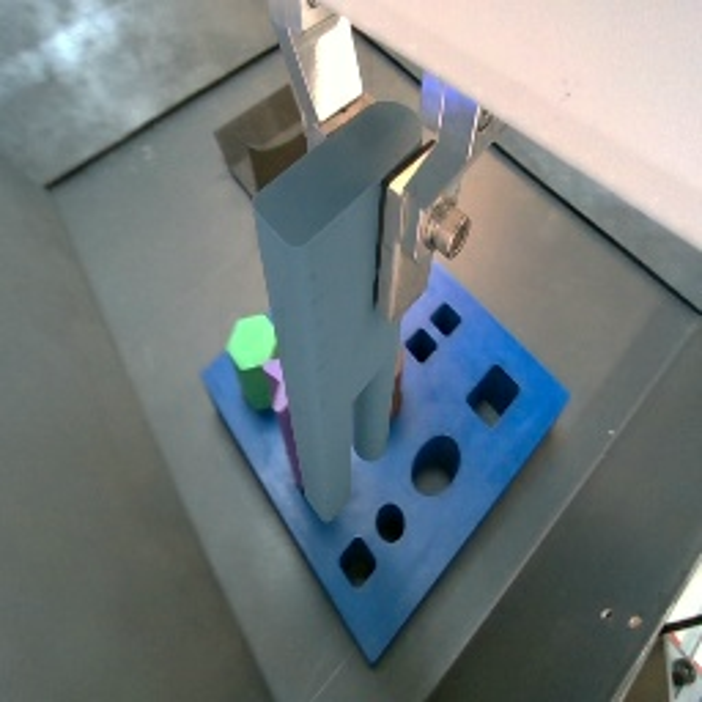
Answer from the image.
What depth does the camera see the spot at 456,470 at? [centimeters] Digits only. 35.6
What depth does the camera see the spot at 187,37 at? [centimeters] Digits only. 63.0
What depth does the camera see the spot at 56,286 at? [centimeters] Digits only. 45.6
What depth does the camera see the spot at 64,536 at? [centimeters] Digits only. 29.7
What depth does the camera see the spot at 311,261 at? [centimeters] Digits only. 11.4
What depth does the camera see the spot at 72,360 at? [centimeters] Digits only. 40.5
